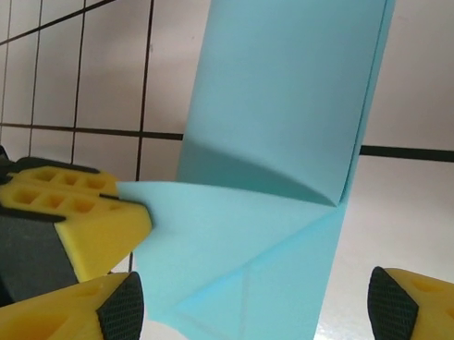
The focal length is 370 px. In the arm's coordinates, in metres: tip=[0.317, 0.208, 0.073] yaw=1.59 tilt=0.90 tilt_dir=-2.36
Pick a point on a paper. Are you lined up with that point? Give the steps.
Paper: at (294, 78)
Where the gripper would land if lowered vertically: (361, 259)
Offset right in the image: about -0.025 m
Offset up in the image: about 0.077 m
Image right, in the arm's axes = (cos(yaw), sin(yaw)) = (cos(1.59), sin(1.59)) = (-0.019, 1.000)
Image up, in the arm's axes = (-sin(yaw), cos(yaw)) = (-1.000, -0.019)
Move = offset right * image right + offset up * image up = -0.025 * (-0.019, 1.000) + 0.077 * (-1.000, -0.019) = (-0.077, -0.026) m
Goal = tip + move = (0.317, 0.208) + (-0.077, -0.026) = (0.240, 0.182) m
Distance to move = sqrt((-0.077)^2 + (-0.026)^2) = 0.081 m
Lined up (within 0.02 m)? 0.081 >= 0.02, so no
